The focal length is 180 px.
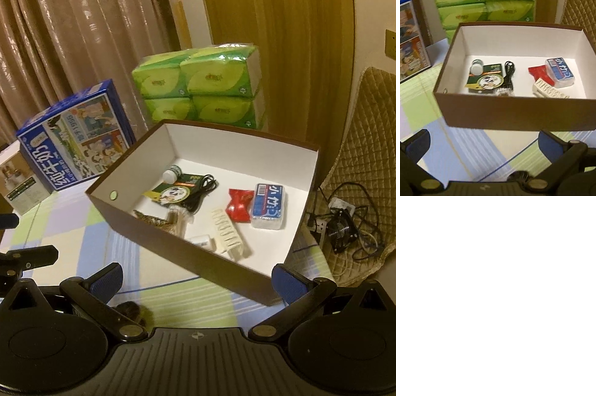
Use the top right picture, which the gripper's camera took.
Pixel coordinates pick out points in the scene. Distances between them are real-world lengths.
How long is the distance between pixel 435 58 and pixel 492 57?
0.18 metres

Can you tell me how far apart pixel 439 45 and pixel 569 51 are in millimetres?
431

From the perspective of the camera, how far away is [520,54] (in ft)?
1.77

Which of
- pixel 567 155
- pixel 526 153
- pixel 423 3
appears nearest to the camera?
pixel 567 155

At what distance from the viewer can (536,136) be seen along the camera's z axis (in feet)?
1.28

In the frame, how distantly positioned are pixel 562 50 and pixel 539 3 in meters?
0.46

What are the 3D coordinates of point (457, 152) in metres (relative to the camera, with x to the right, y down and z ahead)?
(-0.083, 0.115, 0.370)

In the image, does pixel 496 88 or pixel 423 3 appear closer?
pixel 496 88

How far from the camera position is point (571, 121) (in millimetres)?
355

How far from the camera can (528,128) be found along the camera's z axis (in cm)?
38.7

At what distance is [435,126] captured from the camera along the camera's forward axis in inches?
16.03

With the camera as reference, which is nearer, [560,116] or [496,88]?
[560,116]

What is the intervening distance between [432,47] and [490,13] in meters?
0.25

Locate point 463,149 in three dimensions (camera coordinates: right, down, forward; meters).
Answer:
(-0.071, 0.110, 0.374)

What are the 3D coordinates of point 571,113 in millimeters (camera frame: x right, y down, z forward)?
(142, 31, 332)

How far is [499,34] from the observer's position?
48.7 centimetres

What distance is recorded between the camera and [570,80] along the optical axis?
0.46 metres

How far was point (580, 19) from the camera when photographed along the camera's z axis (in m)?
0.80

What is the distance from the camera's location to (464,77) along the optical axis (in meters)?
0.50

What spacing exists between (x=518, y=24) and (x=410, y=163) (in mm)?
457

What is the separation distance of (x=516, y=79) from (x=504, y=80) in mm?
43

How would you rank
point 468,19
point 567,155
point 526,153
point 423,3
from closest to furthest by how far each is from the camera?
point 567,155
point 526,153
point 468,19
point 423,3

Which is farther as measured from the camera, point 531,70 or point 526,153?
point 531,70
